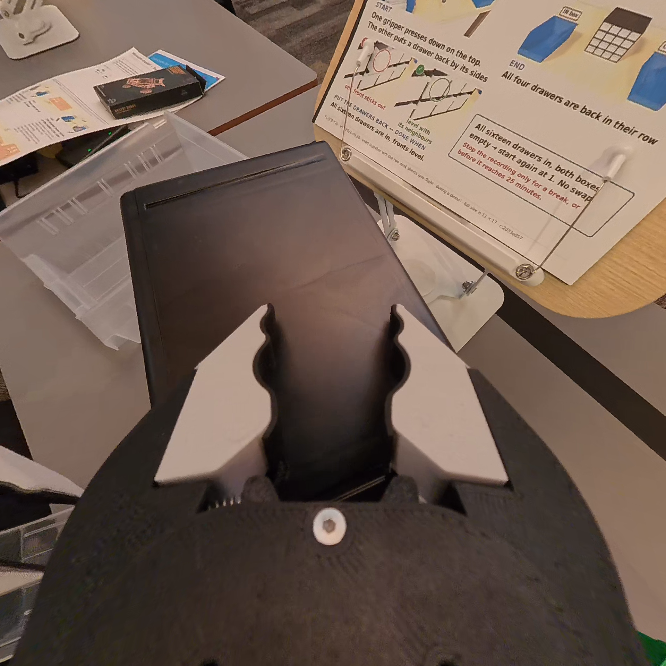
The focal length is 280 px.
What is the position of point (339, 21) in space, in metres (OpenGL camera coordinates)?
(0.044, 2.282, -2.048)

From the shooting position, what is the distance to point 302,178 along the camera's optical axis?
20.3 cm

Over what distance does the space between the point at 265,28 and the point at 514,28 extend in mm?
2770

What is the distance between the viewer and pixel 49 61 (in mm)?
659

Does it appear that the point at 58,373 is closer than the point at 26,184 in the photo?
Yes

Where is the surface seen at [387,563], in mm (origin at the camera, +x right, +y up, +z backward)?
(9, -37, -45)

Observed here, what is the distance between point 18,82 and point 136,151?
1.795 ft

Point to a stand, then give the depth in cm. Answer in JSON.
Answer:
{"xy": [602, 281], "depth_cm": 20.6}

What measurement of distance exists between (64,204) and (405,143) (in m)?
0.458

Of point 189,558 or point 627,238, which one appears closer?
point 189,558

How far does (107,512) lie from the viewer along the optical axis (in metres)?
0.054

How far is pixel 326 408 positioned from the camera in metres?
0.139

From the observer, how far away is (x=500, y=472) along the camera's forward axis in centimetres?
6.2

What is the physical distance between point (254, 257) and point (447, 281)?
317mm

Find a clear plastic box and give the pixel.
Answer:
[90,234]

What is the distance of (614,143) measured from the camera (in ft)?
0.619

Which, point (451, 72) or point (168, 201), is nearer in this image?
point (168, 201)

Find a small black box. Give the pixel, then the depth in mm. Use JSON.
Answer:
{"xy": [147, 90], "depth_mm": 549}

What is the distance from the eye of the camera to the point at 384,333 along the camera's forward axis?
6.10 inches

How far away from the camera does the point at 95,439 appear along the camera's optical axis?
34.0 cm
